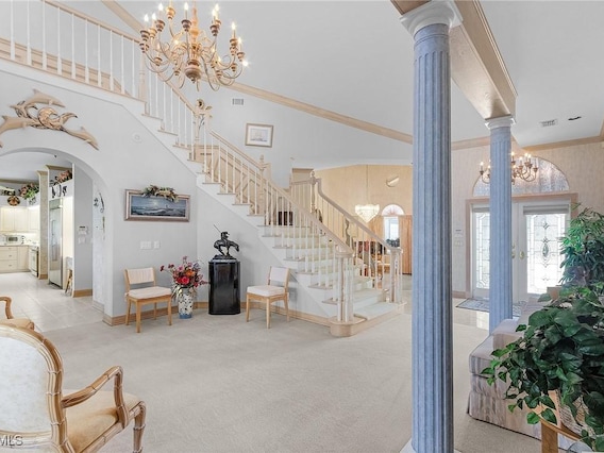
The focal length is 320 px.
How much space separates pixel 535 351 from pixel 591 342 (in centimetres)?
16

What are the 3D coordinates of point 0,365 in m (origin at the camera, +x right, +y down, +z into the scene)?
(-1.26, 0.58, 1.29)

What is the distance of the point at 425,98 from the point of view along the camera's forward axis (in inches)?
75.1

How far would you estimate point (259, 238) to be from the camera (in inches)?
226

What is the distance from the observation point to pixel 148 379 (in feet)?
9.91

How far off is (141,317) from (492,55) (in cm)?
561

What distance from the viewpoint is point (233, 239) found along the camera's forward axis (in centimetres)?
583

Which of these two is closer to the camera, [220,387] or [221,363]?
[220,387]

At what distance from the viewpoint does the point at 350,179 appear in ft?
38.5

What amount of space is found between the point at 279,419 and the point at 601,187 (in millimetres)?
6952

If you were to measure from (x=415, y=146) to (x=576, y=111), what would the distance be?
448cm

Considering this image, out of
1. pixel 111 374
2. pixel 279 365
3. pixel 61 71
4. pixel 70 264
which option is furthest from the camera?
pixel 70 264

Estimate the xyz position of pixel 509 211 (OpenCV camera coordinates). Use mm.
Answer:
(2543, -189, 4036)

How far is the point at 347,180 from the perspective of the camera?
38.7 ft

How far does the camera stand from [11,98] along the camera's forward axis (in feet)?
12.1

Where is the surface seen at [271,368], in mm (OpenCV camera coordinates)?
(-320, 1478, 3321)

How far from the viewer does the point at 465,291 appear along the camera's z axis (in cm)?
715

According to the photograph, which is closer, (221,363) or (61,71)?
(221,363)

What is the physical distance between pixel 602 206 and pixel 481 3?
5379 millimetres

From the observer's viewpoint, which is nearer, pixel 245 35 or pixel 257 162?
pixel 245 35

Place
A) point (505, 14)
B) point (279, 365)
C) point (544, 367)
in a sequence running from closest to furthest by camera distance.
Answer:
point (544, 367), point (505, 14), point (279, 365)

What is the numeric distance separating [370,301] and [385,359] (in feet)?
6.33

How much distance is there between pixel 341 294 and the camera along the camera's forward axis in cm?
451
